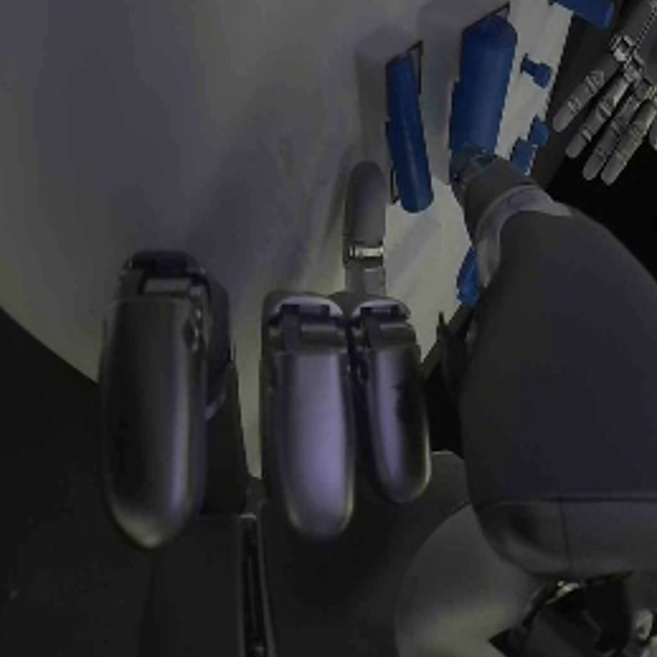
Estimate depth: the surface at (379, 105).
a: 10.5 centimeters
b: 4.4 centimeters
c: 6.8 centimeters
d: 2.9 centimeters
a
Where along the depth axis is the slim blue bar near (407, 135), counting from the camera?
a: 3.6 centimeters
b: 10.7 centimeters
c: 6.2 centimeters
b
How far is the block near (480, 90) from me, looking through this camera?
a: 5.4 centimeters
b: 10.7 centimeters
b
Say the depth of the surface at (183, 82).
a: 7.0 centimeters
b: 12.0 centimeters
a
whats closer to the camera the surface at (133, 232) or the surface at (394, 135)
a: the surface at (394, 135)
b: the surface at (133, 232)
b
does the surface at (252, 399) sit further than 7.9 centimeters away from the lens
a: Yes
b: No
a
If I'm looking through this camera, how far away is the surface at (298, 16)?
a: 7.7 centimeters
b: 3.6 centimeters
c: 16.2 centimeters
a
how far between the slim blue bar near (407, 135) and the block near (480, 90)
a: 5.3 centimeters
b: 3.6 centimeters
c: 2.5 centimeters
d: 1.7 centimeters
b
